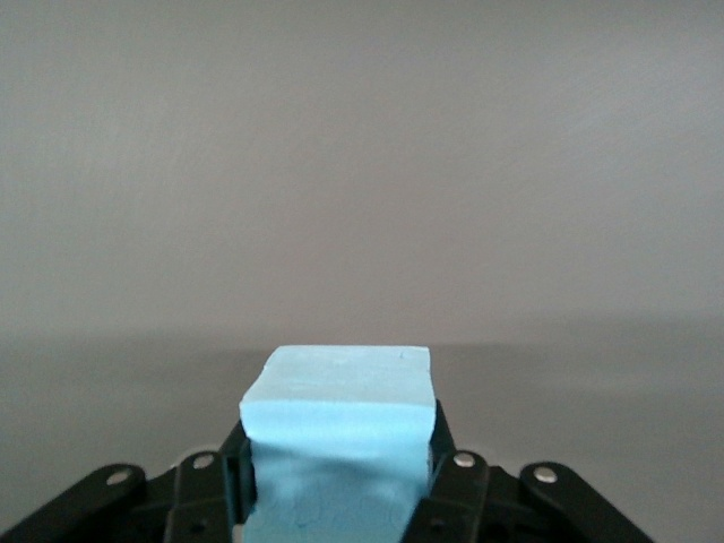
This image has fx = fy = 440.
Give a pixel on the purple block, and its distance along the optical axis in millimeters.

not found

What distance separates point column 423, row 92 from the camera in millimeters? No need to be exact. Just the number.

271

